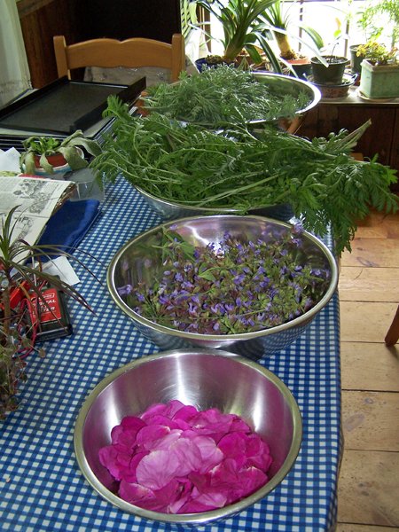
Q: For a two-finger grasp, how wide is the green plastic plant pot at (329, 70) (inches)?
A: 5.9 inches, roughly.
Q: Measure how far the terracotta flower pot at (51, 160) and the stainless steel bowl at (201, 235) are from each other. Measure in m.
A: I get 0.532 meters.
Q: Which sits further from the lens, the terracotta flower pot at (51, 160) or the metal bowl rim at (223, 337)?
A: My answer is the terracotta flower pot.
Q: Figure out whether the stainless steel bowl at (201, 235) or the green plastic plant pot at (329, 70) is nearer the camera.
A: The nearer one is the stainless steel bowl.
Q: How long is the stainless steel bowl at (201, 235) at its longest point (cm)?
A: around 44.2 centimeters
